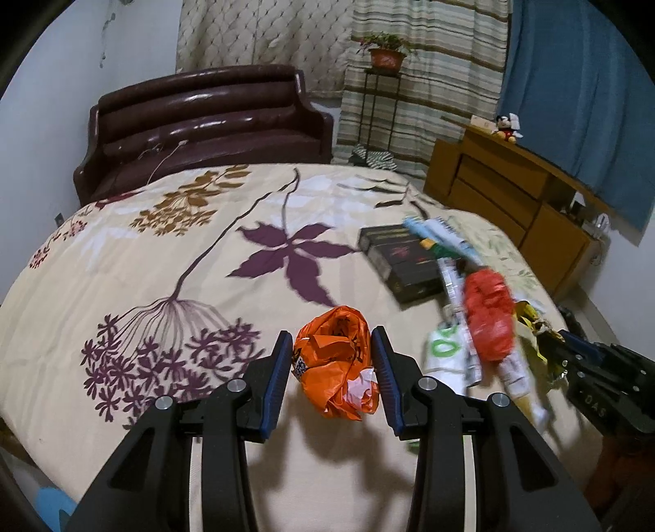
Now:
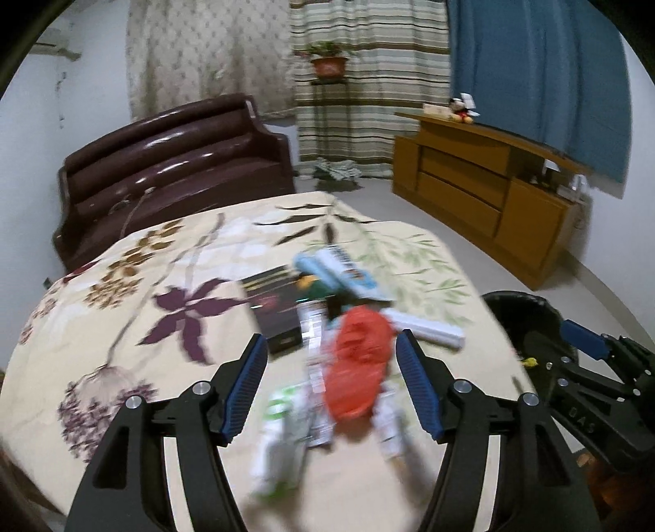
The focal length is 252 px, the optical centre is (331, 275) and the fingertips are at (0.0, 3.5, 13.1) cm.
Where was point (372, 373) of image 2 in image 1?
[511, 322]
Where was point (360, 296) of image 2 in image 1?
[478, 263]
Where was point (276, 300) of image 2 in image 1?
[407, 252]
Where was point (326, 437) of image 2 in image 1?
[479, 378]
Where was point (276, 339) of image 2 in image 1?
[415, 287]
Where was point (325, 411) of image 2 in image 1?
[475, 353]
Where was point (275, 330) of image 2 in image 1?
[414, 279]
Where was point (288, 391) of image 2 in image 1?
[445, 333]
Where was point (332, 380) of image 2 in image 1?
[482, 325]
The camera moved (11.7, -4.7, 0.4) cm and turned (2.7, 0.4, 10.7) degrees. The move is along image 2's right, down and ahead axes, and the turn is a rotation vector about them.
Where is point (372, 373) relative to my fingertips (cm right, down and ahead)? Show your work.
Match in image 1: (511, 322)
Lens distortion: too large to triangulate
Depth by eye ≈ 15.2 cm
Right of the camera ≈ 2.6 cm
Down from the camera ≈ 6.3 cm
From the fingertips = (right, down, depth) - fingertips = (2.6, 6.3, 15.2) - (0.0, 3.5, 13.1) = (2.6, 2.8, 2.1) cm
Between the fingers? no
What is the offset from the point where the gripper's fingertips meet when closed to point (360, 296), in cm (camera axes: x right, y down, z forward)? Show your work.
Match in image 1: (478, 263)
Lens distortion: too large to triangulate
Depth by eye ≈ 22.3 cm
Right of the camera = (x - centre x) · depth / focal length = (360 - 331) · 22.3 / 252 = 2.6 cm
Down from the camera = (y - centre y) · depth / focal length = (296 - 275) · 22.3 / 252 = 1.9 cm
From the fingertips = (right, down, depth) - fingertips = (2.6, 1.9, 22.3) - (0.0, 3.5, 13.1) = (2.6, -1.6, 9.2) cm
Between the fingers? no
